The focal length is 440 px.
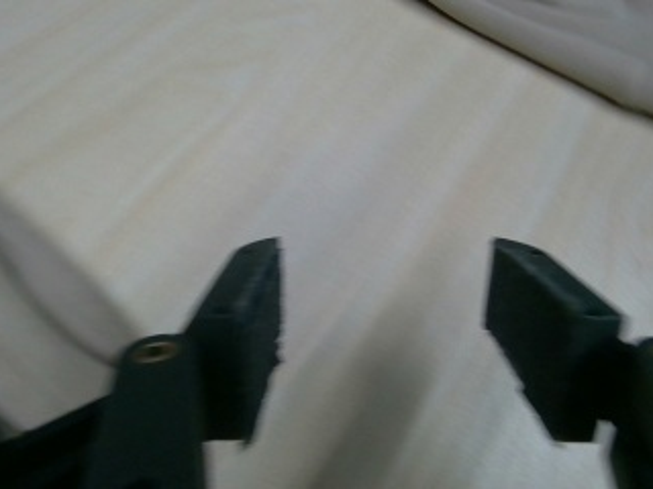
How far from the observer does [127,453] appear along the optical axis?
50mm

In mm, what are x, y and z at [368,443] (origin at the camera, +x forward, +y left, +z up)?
(121, -12, -55)

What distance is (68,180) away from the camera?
0.16 m

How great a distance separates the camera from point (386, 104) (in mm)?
177

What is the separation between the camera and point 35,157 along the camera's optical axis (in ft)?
0.54

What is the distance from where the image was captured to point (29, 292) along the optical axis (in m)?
0.14

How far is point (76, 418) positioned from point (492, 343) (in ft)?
0.36

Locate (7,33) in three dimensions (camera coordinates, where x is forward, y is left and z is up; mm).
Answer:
(195, 136, 90)

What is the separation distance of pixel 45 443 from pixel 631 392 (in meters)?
0.08

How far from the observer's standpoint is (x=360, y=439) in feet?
0.40

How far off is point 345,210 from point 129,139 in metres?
0.09

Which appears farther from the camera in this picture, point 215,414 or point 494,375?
point 494,375

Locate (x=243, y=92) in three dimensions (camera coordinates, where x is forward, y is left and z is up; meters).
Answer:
(0.179, 0.033, 0.061)

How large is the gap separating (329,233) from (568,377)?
93mm

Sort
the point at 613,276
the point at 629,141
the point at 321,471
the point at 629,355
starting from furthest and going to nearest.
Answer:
the point at 629,141 → the point at 613,276 → the point at 321,471 → the point at 629,355

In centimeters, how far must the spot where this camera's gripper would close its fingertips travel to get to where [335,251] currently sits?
3.7

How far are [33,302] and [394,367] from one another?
0.11 meters

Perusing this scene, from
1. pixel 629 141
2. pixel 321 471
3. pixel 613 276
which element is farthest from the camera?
pixel 629 141

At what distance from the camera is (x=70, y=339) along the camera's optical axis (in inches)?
5.26

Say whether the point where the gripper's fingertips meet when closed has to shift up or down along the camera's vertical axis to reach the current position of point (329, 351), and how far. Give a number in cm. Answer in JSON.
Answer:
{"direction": "down", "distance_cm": 2.4}

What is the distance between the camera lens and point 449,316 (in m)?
0.14

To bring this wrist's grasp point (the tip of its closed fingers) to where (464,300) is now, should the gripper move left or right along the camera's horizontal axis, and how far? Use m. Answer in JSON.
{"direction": "right", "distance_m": 0.029}

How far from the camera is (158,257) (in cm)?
14.6

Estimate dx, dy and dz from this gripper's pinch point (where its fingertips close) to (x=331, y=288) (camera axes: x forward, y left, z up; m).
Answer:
(0.029, 0.013, -0.006)

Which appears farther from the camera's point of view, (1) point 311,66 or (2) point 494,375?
(1) point 311,66

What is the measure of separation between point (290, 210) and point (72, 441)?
103 mm

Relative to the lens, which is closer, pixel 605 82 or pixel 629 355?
pixel 629 355
